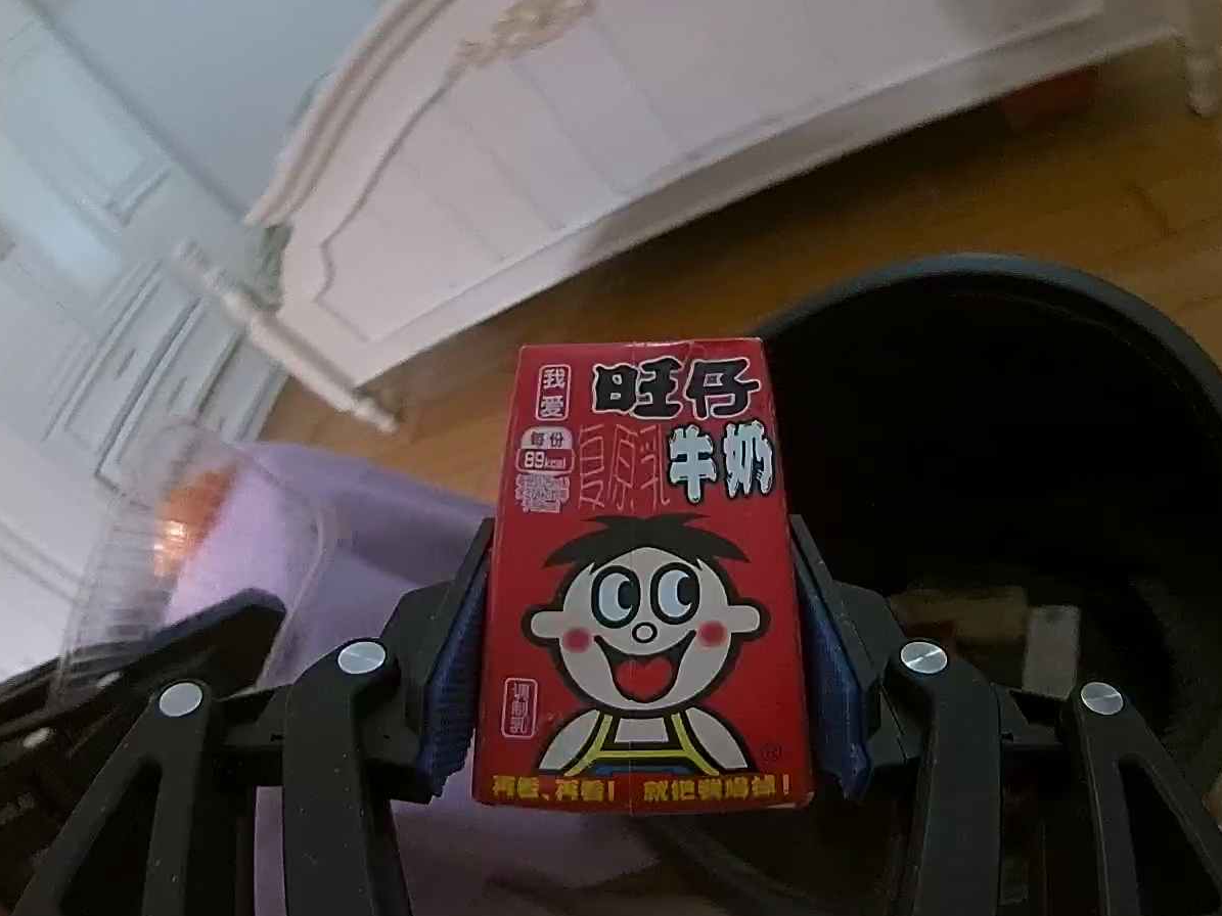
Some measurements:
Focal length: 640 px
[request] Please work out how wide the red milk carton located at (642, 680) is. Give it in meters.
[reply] Just about 0.049 m.
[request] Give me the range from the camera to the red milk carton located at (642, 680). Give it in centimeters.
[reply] The depth is 8.9 cm.
